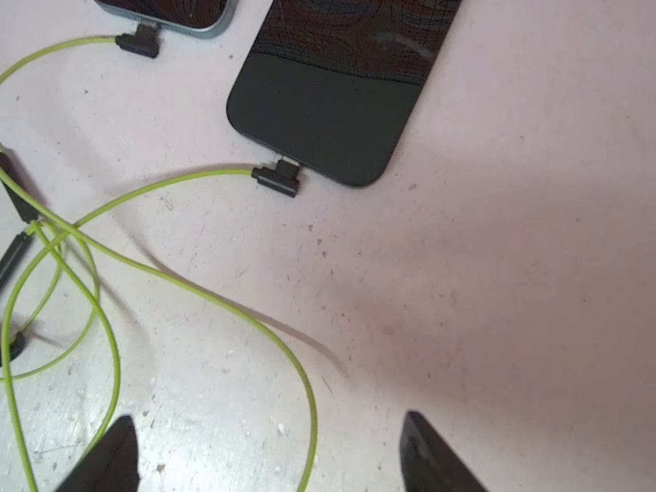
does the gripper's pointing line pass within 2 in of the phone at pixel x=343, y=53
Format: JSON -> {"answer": false}
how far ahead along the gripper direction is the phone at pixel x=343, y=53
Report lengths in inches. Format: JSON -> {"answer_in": 4.6}
